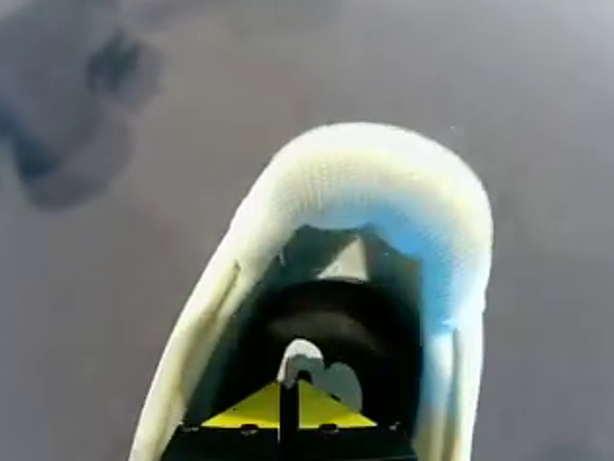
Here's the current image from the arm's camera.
From the surface at 171,82 to the dark insole at 327,316 it is 16.4 cm.
From the surface at 581,222 to the surface at 103,191 it is 26.4 cm.
From the surface at 506,430 to the surface at 341,20 it is 25.4 cm.
From the surface at 92,279 to the surface at 199,131 it is 9.0 cm.
By my estimate, the dark insole at 327,316 is 11.9 cm from the camera.
The surface at 341,20 is more remote from the camera than the surface at 506,430 by 8.4 cm.
